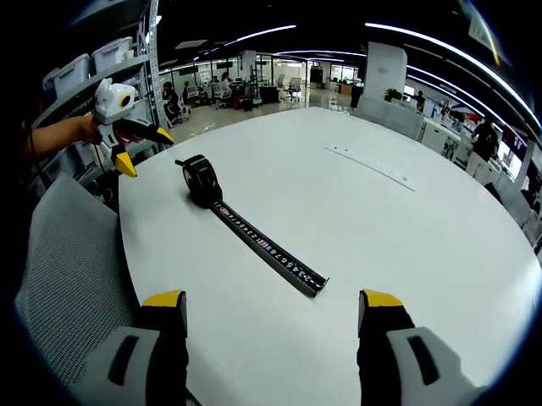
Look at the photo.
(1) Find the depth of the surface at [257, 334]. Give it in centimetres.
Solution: about 16.7 cm
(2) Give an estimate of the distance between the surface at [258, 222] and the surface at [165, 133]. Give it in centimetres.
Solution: about 25.4 cm
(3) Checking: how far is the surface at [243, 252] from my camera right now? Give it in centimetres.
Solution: about 25.0 cm
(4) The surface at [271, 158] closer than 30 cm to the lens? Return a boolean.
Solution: false
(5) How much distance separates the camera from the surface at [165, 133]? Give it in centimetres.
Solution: about 28.2 cm
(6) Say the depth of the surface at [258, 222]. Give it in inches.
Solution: about 11.6 in
